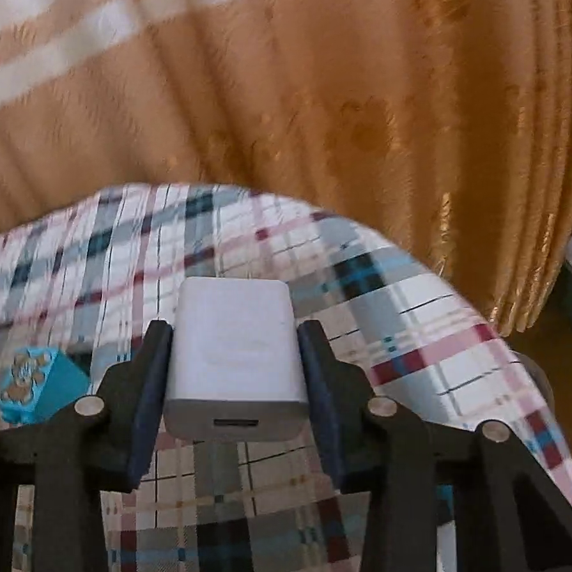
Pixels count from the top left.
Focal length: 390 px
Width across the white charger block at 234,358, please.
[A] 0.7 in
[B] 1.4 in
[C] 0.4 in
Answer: [B] 1.4 in
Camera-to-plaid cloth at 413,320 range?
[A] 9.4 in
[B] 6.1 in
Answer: [B] 6.1 in
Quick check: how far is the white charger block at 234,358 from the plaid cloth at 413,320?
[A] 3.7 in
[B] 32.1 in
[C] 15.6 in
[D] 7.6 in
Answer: [A] 3.7 in
